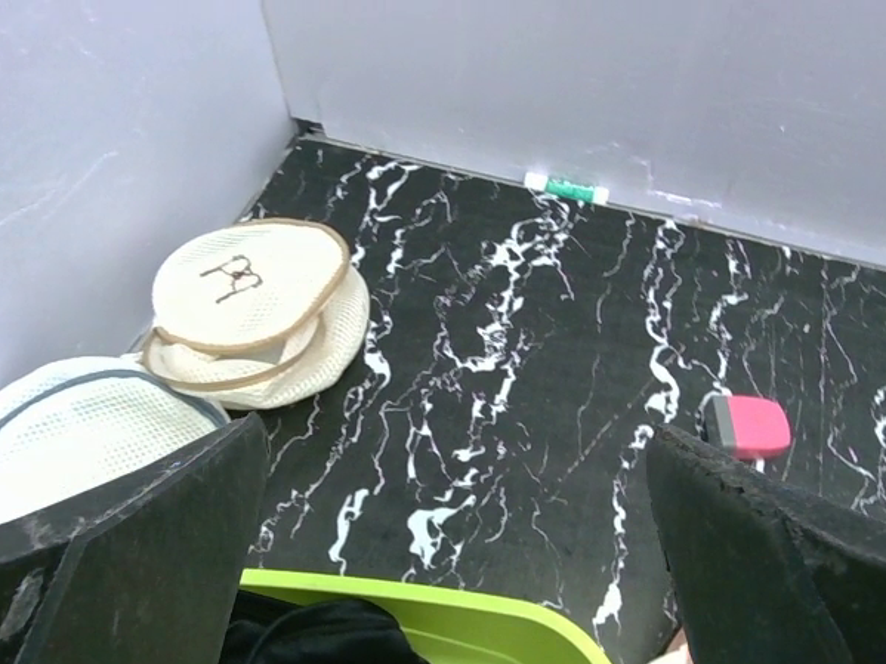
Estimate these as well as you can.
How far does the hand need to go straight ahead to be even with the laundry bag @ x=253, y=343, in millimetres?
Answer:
210
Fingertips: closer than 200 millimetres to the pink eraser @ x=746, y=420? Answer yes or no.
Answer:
no
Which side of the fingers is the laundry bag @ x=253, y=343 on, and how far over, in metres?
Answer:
left 0.143
